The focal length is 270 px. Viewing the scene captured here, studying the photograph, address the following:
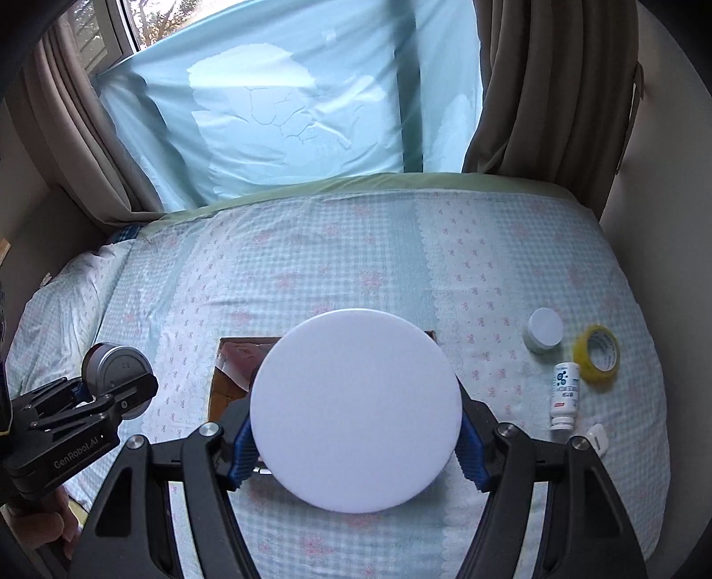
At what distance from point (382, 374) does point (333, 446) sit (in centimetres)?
2.7

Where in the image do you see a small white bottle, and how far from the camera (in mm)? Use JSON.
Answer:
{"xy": [565, 393], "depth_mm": 308}

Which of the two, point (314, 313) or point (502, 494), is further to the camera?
point (314, 313)

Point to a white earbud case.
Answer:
[596,434]

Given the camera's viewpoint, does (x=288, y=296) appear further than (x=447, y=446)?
Yes

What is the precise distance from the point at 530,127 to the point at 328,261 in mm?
624

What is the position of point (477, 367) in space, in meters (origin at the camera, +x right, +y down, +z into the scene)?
(0.193, 0.099, 0.399)

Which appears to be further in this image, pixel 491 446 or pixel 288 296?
pixel 288 296

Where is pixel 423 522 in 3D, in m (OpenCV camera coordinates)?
(0.096, 0.312, 0.292)

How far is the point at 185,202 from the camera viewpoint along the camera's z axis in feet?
3.33

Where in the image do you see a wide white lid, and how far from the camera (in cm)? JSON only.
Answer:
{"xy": [356, 414], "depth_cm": 7.7}

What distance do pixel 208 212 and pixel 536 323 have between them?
2.918ft

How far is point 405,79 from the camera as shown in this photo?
607 mm

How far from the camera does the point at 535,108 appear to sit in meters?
0.43

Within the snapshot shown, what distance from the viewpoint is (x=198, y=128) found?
0.73 m

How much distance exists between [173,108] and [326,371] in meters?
1.12

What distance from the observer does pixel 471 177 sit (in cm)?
63.3

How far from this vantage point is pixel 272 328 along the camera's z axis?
492mm

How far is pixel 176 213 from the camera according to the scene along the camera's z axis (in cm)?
79.5

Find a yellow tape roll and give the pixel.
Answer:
(596, 354)

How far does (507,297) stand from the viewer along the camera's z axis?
44.7 cm

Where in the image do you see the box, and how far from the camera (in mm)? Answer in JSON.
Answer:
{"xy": [231, 361], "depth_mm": 393}

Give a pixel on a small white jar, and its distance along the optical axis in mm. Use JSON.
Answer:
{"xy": [544, 330], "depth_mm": 367}
